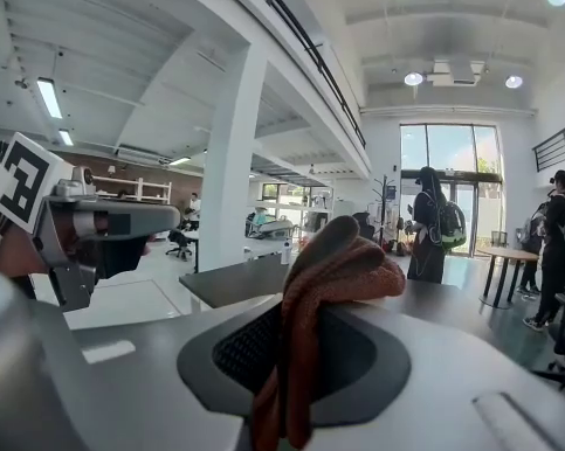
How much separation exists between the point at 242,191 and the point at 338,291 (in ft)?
3.901

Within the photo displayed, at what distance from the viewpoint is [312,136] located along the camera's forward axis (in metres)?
3.321

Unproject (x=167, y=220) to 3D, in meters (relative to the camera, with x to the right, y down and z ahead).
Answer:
(-0.119, -0.004, 0.169)

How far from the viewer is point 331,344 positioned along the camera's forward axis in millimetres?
82

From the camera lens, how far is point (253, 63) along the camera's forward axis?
1024 mm

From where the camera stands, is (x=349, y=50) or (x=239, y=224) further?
(x=349, y=50)

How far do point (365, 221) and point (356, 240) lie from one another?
1980 millimetres

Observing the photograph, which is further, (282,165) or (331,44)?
(331,44)

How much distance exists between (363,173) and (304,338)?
5278 mm

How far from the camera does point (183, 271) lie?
3.496 metres

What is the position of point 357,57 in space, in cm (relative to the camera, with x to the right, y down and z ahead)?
(195.3, -459.8, 332.9)

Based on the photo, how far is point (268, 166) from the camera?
1.954 meters

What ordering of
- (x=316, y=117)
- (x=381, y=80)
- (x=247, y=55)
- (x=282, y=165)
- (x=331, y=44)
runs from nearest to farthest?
(x=247, y=55) < (x=282, y=165) < (x=316, y=117) < (x=331, y=44) < (x=381, y=80)

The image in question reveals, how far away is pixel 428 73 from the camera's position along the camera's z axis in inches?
107.12

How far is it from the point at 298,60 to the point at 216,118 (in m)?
1.136

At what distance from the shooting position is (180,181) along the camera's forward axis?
5.491 meters

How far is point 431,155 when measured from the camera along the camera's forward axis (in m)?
4.063

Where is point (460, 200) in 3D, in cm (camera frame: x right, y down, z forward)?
(535.0, -64.6, 377.4)

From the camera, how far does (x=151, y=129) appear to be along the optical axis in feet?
10.342

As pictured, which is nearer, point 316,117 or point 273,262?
point 273,262

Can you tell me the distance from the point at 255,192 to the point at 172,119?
151.04 inches

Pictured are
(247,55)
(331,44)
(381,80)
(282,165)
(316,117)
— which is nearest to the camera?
(247,55)

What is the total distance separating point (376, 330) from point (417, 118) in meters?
6.736
